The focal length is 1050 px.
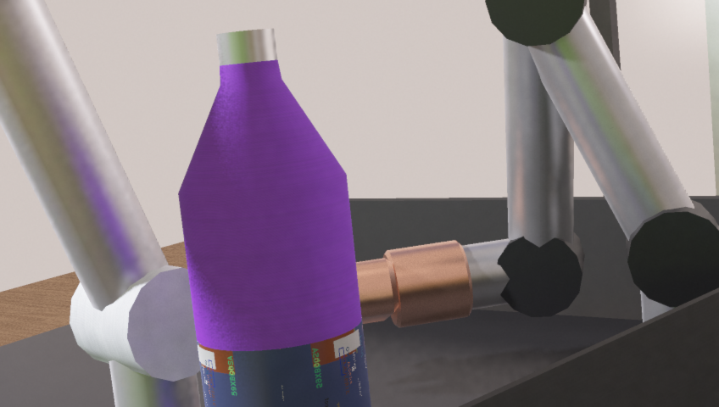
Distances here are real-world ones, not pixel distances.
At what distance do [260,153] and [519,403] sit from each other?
182mm

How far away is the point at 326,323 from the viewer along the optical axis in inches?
20.70

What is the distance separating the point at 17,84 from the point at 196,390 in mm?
224

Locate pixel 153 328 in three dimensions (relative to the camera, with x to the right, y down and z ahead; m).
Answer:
(-0.125, 0.076, 0.641)

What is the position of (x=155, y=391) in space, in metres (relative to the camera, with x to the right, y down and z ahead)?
(-0.128, 0.118, 0.660)

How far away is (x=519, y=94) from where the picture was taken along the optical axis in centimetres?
82.3

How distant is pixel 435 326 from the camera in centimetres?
113.3

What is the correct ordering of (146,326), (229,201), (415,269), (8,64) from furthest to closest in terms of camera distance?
(415,269)
(146,326)
(8,64)
(229,201)

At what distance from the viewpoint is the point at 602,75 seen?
30.79 inches

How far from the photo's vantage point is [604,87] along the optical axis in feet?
2.563

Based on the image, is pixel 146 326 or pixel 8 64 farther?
pixel 146 326

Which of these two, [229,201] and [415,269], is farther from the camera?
[415,269]

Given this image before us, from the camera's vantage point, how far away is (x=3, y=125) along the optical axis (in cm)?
61.7

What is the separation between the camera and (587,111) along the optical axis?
78.5 cm

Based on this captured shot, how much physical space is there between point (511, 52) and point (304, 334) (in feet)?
1.222

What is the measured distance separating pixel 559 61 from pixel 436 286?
21.6 cm

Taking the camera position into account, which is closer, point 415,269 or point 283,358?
point 283,358

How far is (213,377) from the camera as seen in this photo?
21.09 inches

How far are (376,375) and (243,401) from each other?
0.467m

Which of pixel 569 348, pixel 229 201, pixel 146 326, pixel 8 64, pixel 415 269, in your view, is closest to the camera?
pixel 229 201

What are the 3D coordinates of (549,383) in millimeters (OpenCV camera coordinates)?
(99, 95, 554)

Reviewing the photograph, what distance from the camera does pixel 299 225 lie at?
20.24 inches

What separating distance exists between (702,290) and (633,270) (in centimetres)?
5.1
